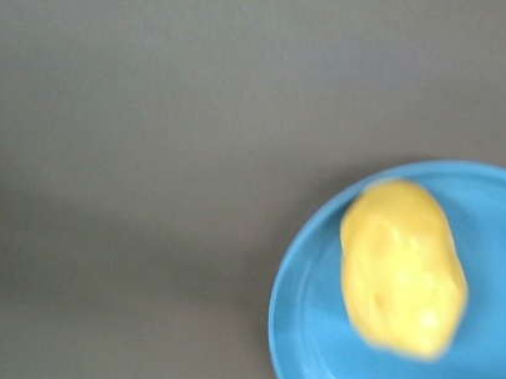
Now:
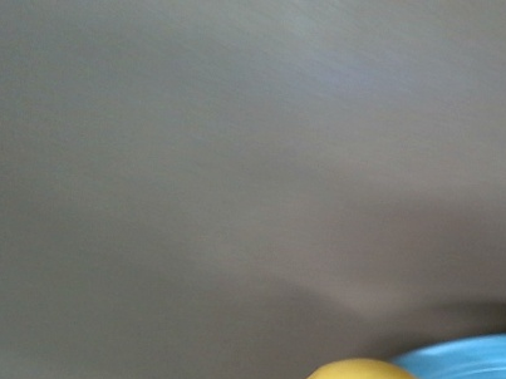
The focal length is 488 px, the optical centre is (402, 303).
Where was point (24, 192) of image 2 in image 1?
[61, 104]
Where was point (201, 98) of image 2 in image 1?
[187, 20]
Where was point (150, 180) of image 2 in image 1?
[155, 84]
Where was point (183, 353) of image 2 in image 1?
[193, 215]
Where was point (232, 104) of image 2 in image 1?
[210, 23]
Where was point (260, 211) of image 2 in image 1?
[238, 100]
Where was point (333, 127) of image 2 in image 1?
[282, 33]
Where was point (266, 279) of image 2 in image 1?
[247, 150]
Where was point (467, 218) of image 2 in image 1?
[380, 90]
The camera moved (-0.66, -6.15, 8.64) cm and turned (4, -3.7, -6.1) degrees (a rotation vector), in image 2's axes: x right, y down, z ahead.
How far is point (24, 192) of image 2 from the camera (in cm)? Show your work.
In image 1: (61, 104)
Lens distortion: too large to triangulate
Depth by eye ≈ 18.4 cm
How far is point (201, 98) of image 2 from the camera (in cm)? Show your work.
In image 1: (187, 20)
Lens distortion: small
Without the rotation = (187, 20) rotated by (-4, 3.7, 6.1) degrees = (258, 52)
Disparity in x = 258 − 201 = 57 px
Pixels from centre = 258 − 402 = -144 px
Depth = (focal length × move right − pixels from centre × move ahead) / disparity = (488 × (-0.66) − (-144) × 8.64) / 57 = (-322.08 − (-1244.16)) / 57 = 922.08 / 57 = 16.2 cm
